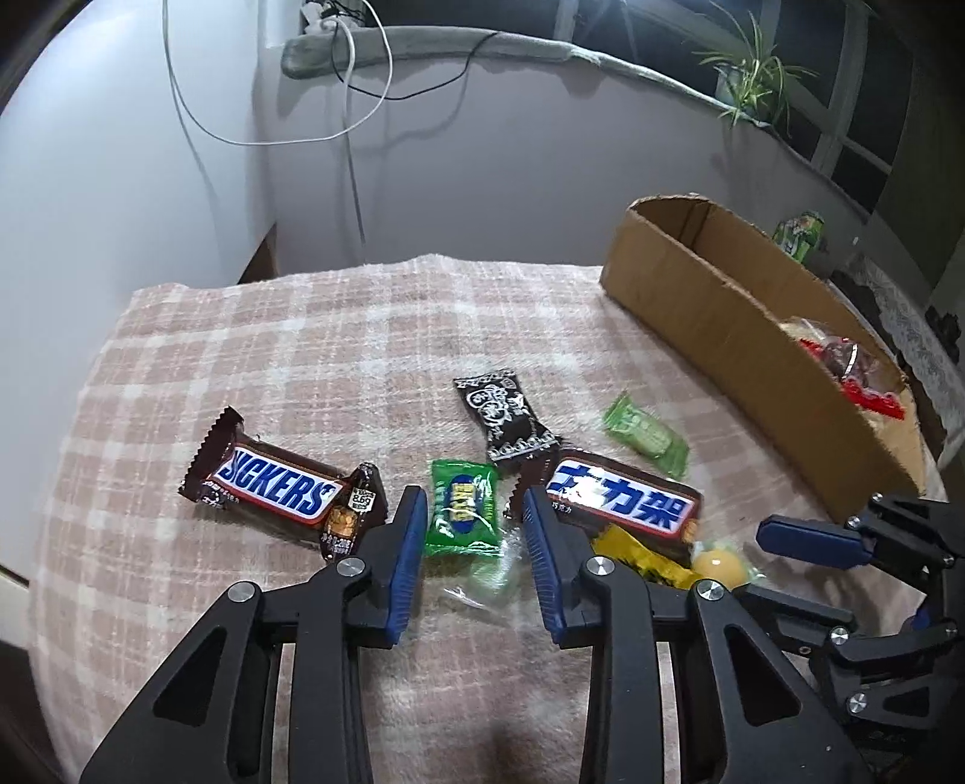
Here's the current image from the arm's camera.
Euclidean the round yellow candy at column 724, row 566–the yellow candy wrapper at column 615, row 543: 5.1 cm.
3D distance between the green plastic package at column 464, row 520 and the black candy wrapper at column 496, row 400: 5.6 cm.
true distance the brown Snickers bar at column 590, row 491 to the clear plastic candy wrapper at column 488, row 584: 4.8 cm.
